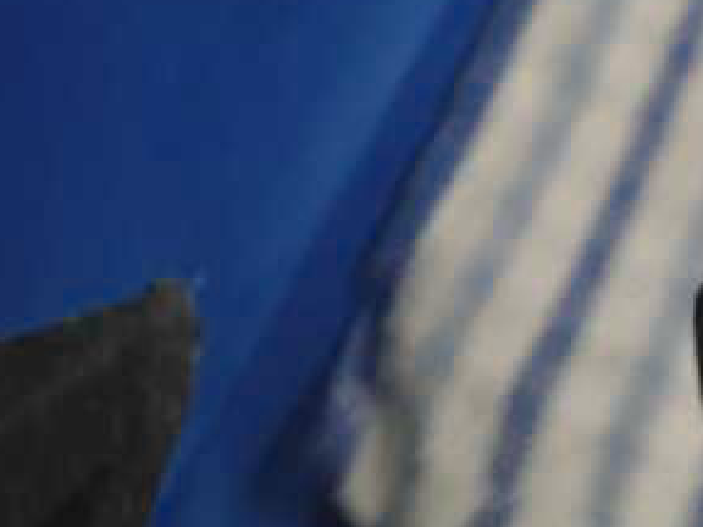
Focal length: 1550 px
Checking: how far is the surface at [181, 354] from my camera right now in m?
0.164
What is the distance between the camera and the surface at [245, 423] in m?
0.220
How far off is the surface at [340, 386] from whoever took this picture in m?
0.221
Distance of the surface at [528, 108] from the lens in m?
0.238
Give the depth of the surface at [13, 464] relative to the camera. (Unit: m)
0.117
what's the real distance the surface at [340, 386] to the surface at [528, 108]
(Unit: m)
0.053
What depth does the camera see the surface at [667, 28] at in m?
0.242
